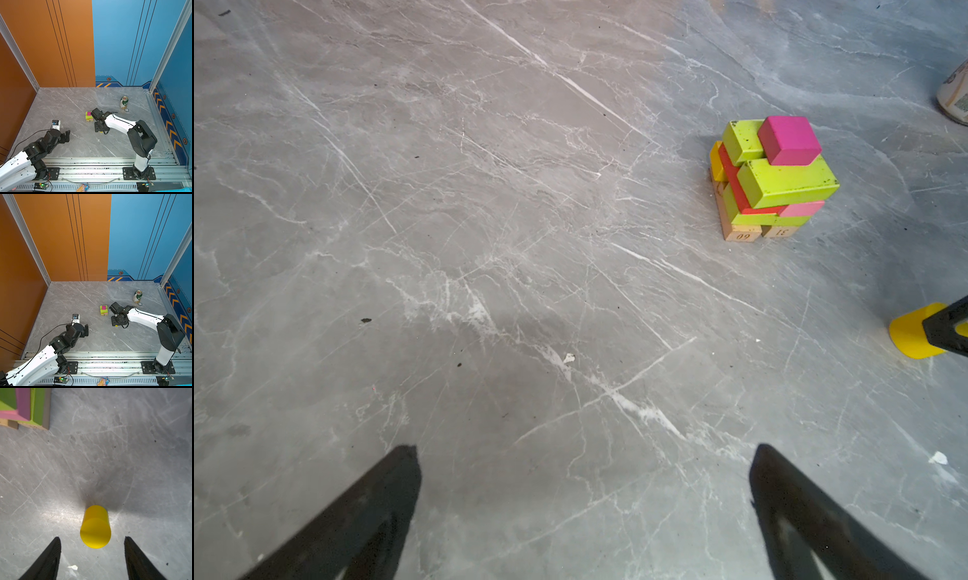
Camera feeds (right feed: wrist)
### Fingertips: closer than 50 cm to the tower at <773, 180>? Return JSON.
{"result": true}

